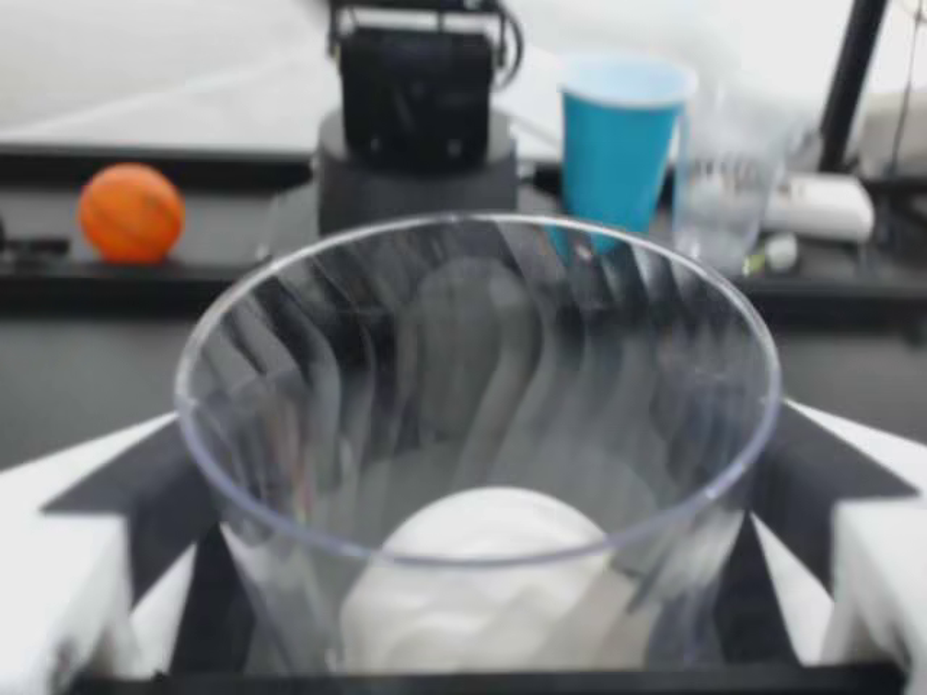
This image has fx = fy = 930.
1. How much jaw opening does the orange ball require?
0.063 meters
